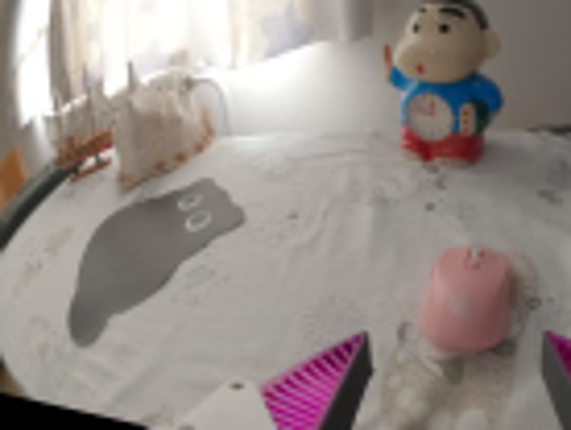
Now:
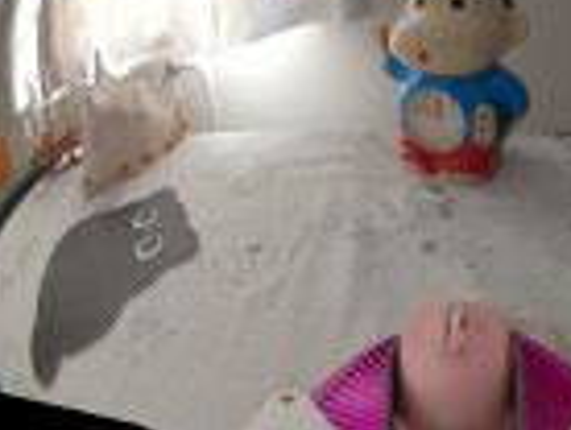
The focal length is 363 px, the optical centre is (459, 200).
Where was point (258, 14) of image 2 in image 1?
[273, 34]
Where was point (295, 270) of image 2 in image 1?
[329, 227]
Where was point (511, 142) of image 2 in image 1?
[490, 134]
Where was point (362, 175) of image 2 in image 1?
[373, 163]
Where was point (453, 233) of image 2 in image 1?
[446, 198]
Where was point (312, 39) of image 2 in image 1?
[319, 56]
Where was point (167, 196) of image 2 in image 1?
[208, 184]
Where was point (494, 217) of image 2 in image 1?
[477, 187]
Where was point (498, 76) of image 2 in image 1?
[477, 81]
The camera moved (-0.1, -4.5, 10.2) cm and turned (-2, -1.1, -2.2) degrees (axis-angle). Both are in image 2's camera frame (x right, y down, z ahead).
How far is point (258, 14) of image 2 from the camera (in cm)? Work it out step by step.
In image 1: (273, 34)
Lens distortion: too large to triangulate
Depth: about 48.1 cm
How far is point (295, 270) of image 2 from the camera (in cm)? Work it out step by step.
In image 1: (329, 227)
Lens distortion: too large to triangulate
Depth: about 25.9 cm
